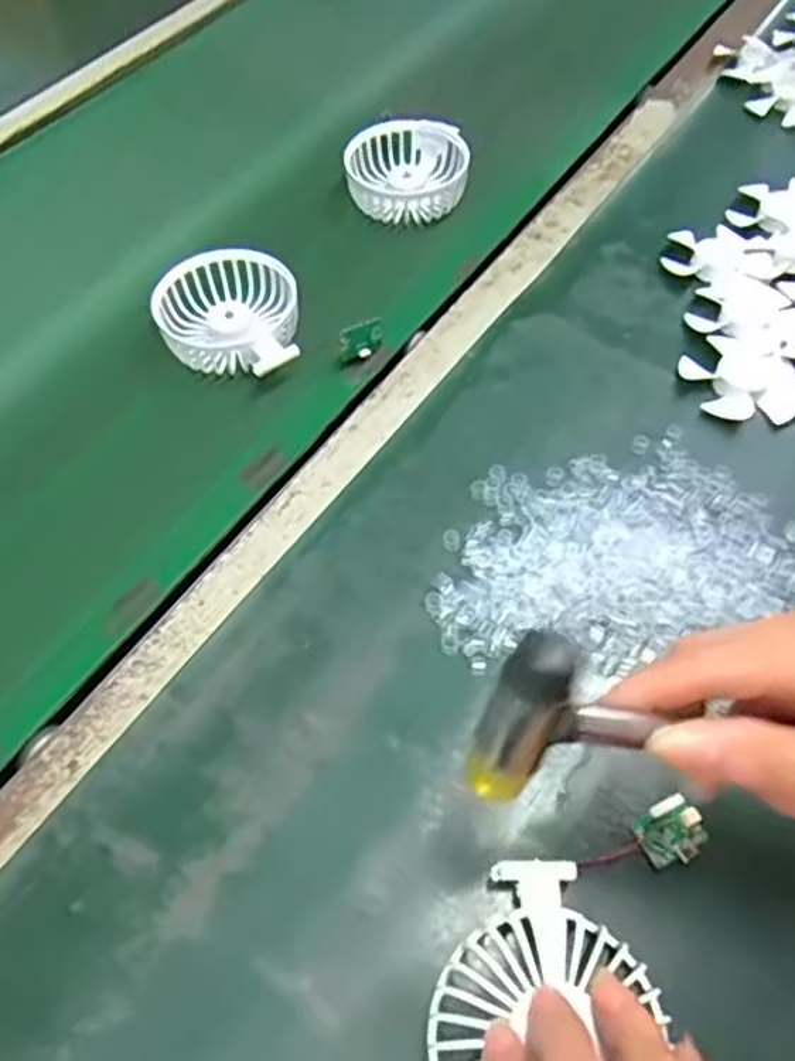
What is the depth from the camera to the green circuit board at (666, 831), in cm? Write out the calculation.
Edge pixels: (642, 854), (701, 813)
True span across the line of sight ≈ 3.0 cm
Apparent span = √((701 - 642)² + (854 - 813)²) = 72 px
Focal length ≈ 830 px
Depth = focal length × true span / apparent span = 830 × 3.0 / 72 = 34.6 cm
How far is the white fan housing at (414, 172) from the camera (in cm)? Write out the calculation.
Edge pixels: (343, 167), (469, 167)
True span across the line of sight ≈ 9.4 cm
Apparent span = 469 - 343 = 126 px
Depth = focal length × true span / apparent span = 830 × 9.4 / 126 = 61.9 cm
